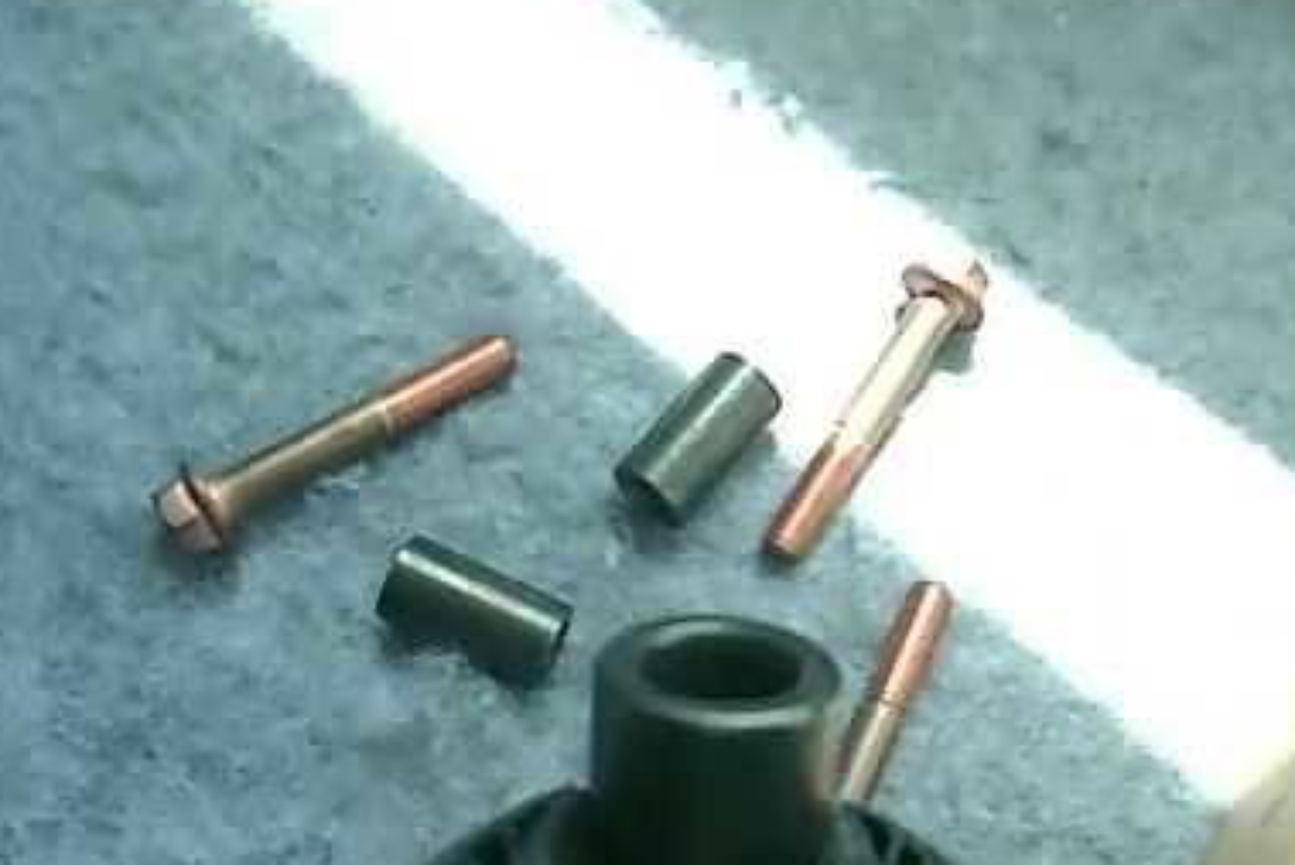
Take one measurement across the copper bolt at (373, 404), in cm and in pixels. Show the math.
Real size ≈ 7.2 cm
Opposite edges: (166, 528), (489, 335)
Size in pixels = √((489 − 166)² + (528 − 335)²) = 376 px
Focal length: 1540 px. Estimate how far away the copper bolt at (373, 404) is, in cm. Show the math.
Depth = focal length × real size ÷ size in pixels = 1540 × 7.2 ÷ 376 = 29.5 cm
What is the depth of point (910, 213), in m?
0.338
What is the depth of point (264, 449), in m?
0.295
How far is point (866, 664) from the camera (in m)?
0.308
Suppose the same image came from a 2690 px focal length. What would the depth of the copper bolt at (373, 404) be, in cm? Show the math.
Depth = focal length × real size ÷ size in pixels = 2690 × 7.2 ÷ 376 = 51.5 cm
